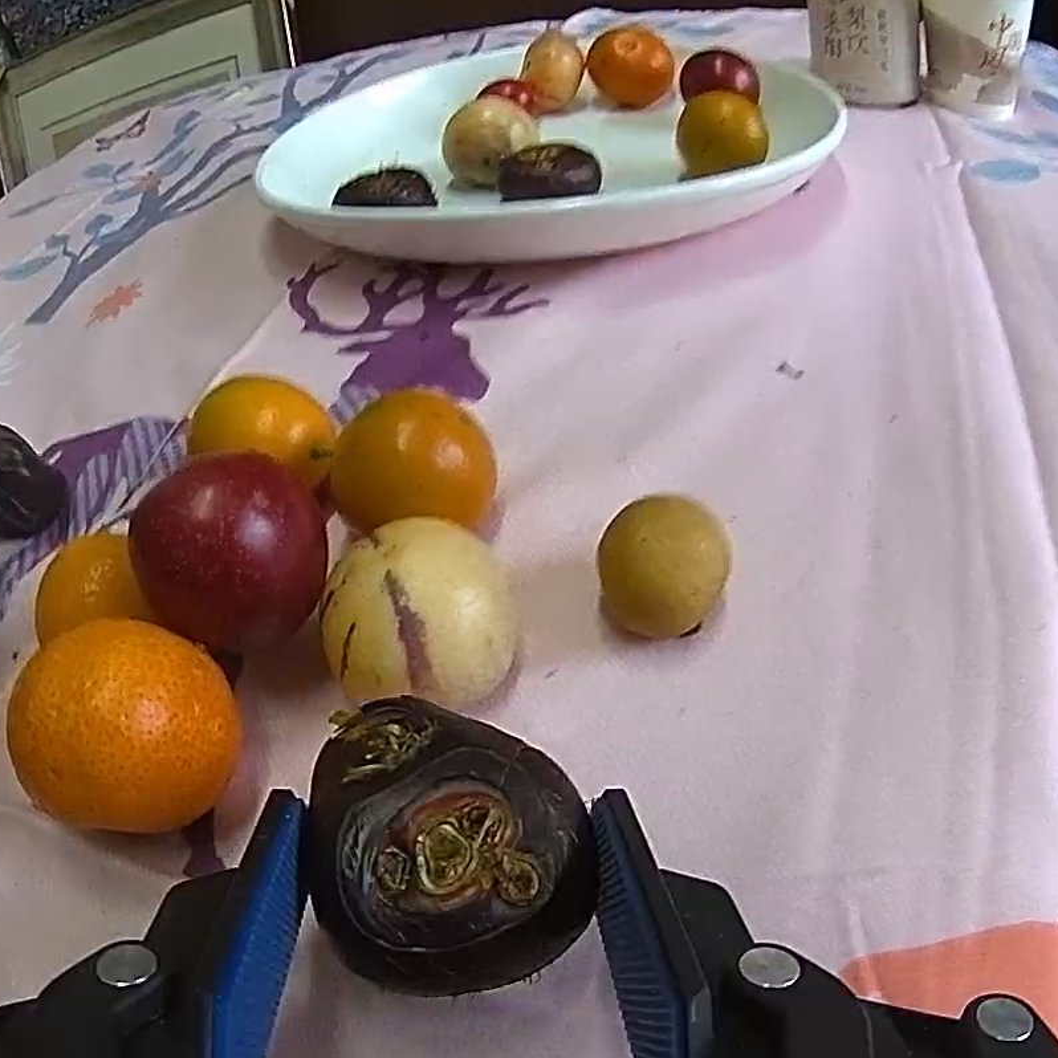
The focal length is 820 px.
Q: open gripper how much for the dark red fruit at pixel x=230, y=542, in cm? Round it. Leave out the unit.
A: 4
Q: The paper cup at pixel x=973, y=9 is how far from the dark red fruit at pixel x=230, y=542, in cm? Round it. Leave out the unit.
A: 44
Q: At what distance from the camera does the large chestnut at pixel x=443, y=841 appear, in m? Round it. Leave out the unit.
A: 0.11
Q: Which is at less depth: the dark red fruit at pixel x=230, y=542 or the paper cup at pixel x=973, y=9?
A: dark red fruit
